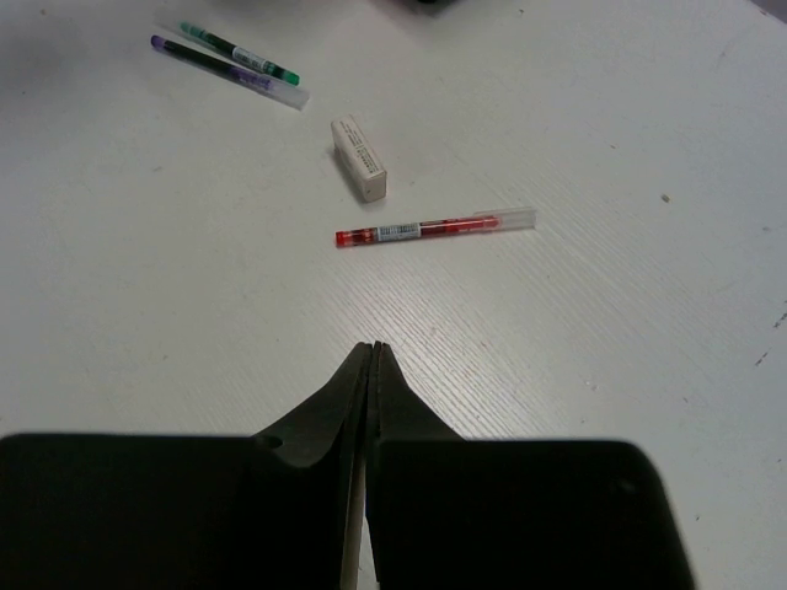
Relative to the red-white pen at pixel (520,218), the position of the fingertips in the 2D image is lower.
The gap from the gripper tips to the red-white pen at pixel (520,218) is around 9 inches.
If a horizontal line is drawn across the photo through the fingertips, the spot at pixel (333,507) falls below it.
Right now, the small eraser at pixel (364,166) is 8 inches from the gripper tips.
